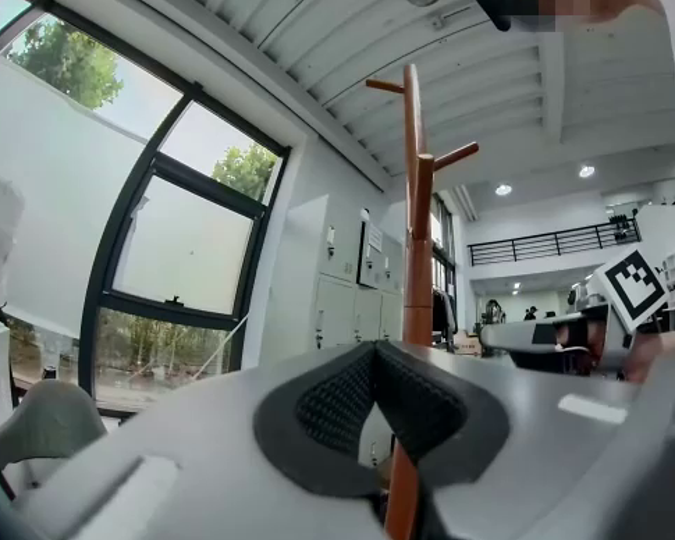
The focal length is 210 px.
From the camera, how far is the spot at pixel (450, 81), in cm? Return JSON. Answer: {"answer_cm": 109.1}
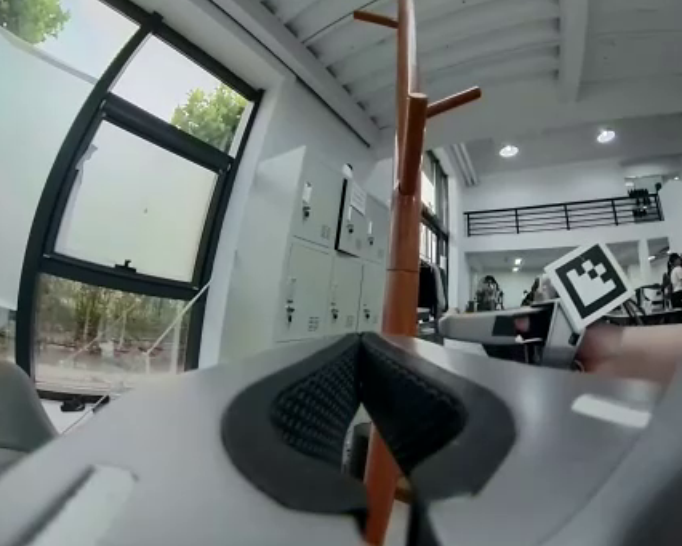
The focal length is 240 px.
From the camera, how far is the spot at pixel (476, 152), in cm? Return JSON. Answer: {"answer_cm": 570.5}
